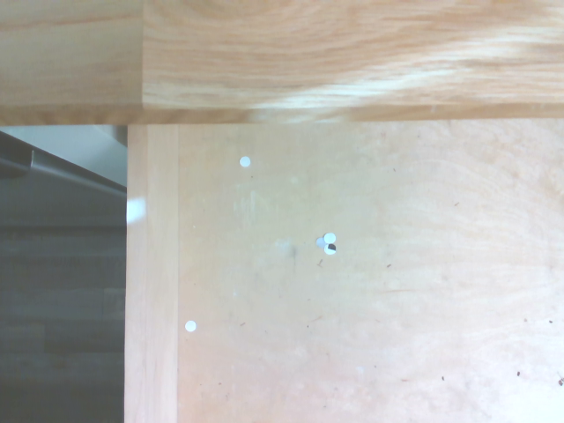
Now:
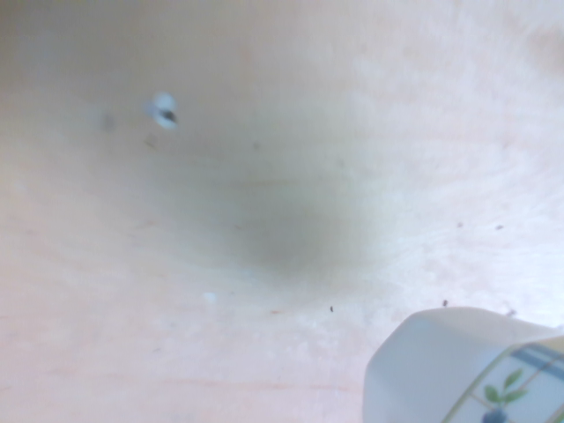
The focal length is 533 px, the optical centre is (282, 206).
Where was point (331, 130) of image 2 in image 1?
[438, 257]
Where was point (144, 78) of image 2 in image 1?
[317, 223]
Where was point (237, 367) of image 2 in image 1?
[378, 420]
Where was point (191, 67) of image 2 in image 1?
[347, 216]
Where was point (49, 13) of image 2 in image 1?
[258, 183]
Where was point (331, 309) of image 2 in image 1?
[443, 378]
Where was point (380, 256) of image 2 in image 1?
[474, 341]
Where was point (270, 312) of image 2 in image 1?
[401, 380]
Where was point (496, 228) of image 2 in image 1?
[549, 322]
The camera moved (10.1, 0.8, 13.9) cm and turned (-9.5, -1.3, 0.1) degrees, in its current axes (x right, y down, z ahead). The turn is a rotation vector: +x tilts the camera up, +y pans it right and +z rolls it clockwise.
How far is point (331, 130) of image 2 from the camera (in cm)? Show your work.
In image 1: (438, 257)
Lens distortion: small
Without the rotation = (438, 257) rotated by (9.5, 1.3, -0.1) degrees = (451, 168)
Parallax in x = 451 - 331 = 120 px
Pixels from centre = 451 - 282 = 169 px
Depth = (focal length * move right - pixels from centre * move ahead) / parallax = (533 * 10.1 - 169 * 13.9) / 120 = (5383.3 - 2349.1) / 120 = 3034.2 / 120 = 25.3 cm
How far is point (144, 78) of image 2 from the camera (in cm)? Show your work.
In image 1: (317, 223)
Lens distortion: small
Without the rotation = (317, 223) rotated by (9.5, 1.3, -0.1) degrees = (329, 134)
Parallax in x = 329 - 144 = 185 px
Pixels from centre = 329 - 282 = 47 px
Depth = (focal length * move right - pixels from centre * move ahead) / parallax = (533 * 10.1 - 47 * 13.9) / 185 = (5383.3 - 653.3) / 185 = 4730 / 185 = 25.6 cm
